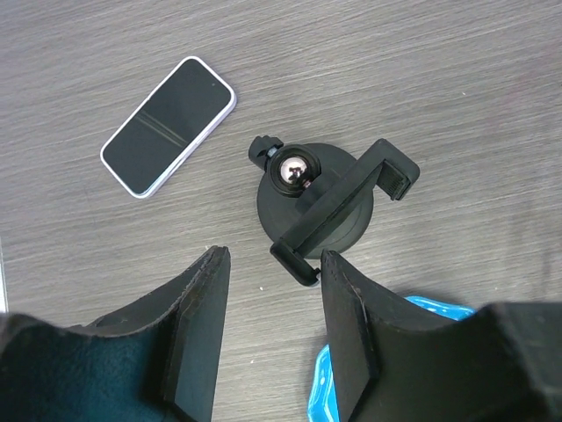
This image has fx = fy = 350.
Q1. Quick check: how far is pixel (107, 38) from pixel (88, 301)?
Options: 214.0 cm | 29.4 cm | 110.4 cm | 57.0 cm
A1. 29.4 cm

Q2. Quick check: how far is pixel (464, 47) from pixel (105, 86)?
Options: 37.8 cm | 26.1 cm | 54.7 cm
A2. 37.8 cm

Q3. Quick check: how far is pixel (204, 337) from pixel (367, 379)?
Options: 4.6 cm | 2.7 cm | 1.5 cm | 8.1 cm
A3. 4.6 cm

Q4. Could you check which is nearer to the camera, pixel (367, 379) or pixel (204, 337)?
Options: pixel (367, 379) | pixel (204, 337)
A4. pixel (367, 379)

Q5. Pixel (88, 301): more than 56 cm from the lens or not?
Options: No | Yes
A5. No

